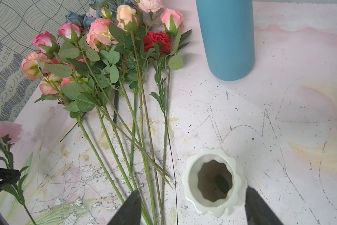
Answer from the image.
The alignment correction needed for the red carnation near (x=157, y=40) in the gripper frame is 80mm left and 6mm up.
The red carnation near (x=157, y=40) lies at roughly 422mm from the camera.
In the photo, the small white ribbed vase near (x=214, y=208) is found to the right of the gripper.
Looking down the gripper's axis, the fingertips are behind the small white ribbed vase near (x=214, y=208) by 30mm.
